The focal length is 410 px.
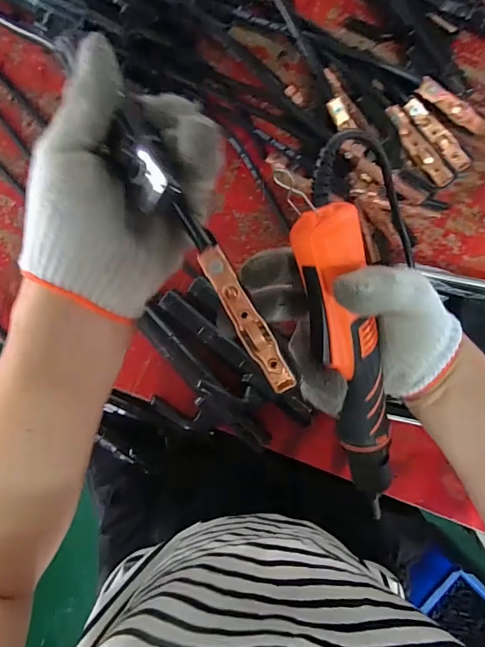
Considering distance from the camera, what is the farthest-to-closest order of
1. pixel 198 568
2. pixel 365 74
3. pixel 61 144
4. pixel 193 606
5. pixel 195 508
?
1. pixel 195 508
2. pixel 365 74
3. pixel 198 568
4. pixel 193 606
5. pixel 61 144

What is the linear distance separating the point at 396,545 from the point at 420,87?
1.681 ft

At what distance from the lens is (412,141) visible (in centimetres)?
41.0

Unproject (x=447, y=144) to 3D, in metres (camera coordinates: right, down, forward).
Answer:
(0.216, -0.190, 0.429)

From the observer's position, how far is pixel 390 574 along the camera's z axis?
1.559 ft

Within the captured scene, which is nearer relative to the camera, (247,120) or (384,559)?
(247,120)

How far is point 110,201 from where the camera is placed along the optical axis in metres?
0.219

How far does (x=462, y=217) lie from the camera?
1.511 ft

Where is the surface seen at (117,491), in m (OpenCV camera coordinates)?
(-0.154, 0.205, 0.504)

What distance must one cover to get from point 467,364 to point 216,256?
20.3cm

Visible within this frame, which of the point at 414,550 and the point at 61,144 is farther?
the point at 414,550

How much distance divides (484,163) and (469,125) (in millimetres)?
47

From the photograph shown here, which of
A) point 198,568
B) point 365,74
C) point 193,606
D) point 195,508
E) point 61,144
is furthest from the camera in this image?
point 195,508

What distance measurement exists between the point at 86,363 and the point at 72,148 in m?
0.120

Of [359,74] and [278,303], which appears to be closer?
[278,303]

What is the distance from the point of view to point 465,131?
17.78 inches

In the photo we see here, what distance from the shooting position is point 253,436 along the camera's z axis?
16.25 inches

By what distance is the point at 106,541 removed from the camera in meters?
0.490

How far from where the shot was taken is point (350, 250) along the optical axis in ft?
0.834

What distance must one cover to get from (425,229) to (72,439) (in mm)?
406

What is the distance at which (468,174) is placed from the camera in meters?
0.462

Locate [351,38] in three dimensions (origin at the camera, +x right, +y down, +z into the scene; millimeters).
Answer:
(124, -327, 461)

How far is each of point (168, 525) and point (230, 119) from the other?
0.460 meters
